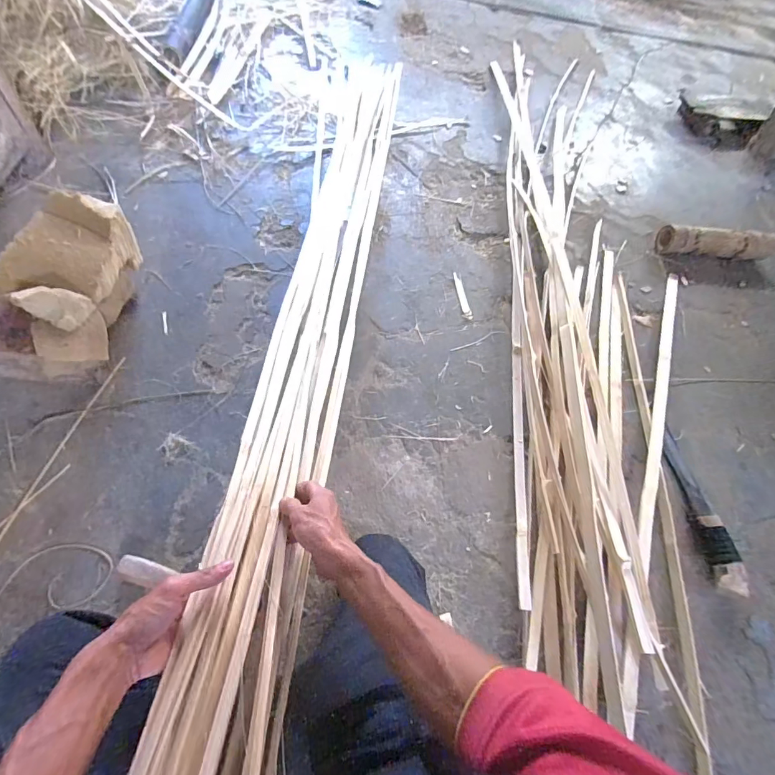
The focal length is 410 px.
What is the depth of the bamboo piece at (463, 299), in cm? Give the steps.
Edges: (453, 272), (469, 319)
Real size ≈ 12.9 cm
Apparent size = √((469 − 453)² + (319 − 272)²) = 50 px
Distance from the camera = focal length × real size / apparent size = 410 × 12.9 / 50 = 105.8 cm
